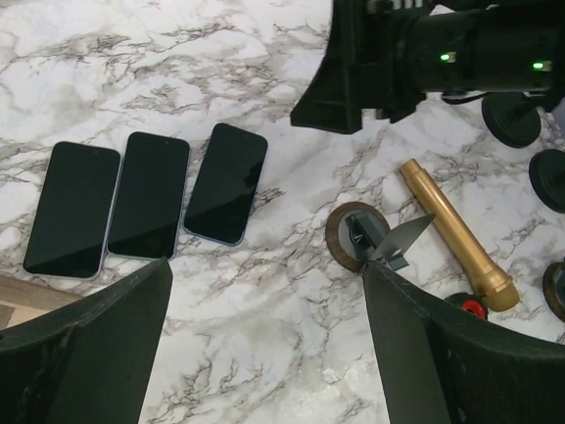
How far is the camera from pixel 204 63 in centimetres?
51.1

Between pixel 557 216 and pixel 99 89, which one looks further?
pixel 557 216

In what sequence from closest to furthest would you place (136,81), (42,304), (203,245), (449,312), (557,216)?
(449,312)
(42,304)
(203,245)
(136,81)
(557,216)

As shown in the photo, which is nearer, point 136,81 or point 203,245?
point 203,245

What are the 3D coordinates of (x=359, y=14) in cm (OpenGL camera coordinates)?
(5.5, 14.1, -27.6)

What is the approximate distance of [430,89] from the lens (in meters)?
0.299

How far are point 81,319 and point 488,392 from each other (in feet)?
0.276

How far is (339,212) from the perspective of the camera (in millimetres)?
492

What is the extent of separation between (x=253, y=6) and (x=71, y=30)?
249mm

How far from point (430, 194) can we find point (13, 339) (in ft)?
1.688

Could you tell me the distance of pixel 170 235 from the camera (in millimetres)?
419

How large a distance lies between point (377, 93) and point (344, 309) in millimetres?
261

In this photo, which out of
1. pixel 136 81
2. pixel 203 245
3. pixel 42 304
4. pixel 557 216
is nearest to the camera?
pixel 42 304

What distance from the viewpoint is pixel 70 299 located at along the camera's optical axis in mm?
356

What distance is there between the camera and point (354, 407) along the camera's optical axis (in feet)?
1.400

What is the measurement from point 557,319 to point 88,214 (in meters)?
0.644

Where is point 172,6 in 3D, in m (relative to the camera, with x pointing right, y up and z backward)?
(-0.149, 0.280, -0.525)

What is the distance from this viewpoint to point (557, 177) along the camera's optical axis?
2.047 feet

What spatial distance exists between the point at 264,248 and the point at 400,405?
13.93 inches

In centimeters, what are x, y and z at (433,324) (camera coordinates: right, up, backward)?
(3.4, -2.5, -8.4)

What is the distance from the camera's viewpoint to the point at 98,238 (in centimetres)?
39.6

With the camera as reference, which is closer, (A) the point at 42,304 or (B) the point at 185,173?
(A) the point at 42,304

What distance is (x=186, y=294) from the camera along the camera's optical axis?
1.352 feet
